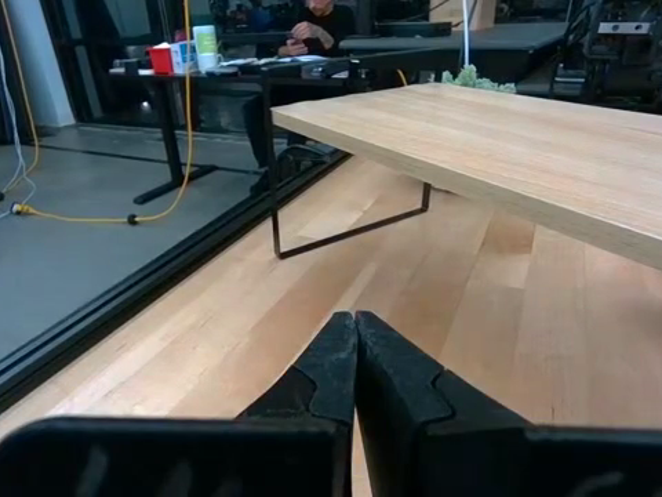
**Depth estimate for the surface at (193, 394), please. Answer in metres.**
0.292 m

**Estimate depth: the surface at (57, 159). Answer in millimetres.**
3935 mm

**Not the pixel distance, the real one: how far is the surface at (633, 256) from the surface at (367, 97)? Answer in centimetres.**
28.3 cm

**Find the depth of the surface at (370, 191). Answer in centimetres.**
61.6 cm

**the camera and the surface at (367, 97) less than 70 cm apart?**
yes

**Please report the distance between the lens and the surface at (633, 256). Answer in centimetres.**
16.1 cm

